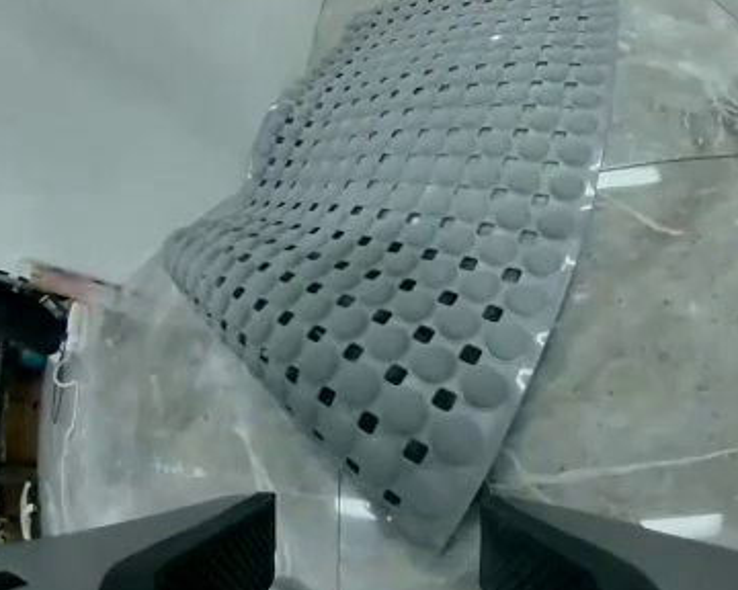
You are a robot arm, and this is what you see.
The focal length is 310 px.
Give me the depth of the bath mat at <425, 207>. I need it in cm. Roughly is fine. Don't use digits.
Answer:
twenty-three centimetres
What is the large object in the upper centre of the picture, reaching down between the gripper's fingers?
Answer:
A grey bath mat
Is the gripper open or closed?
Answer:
Open
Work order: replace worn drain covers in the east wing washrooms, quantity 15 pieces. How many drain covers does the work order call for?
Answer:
15 pieces
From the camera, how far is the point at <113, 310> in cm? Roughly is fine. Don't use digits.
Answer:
sixty-four centimetres
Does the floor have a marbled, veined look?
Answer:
Yes, it does.
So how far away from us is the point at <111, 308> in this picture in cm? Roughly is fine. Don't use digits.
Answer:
sixty-five centimetres
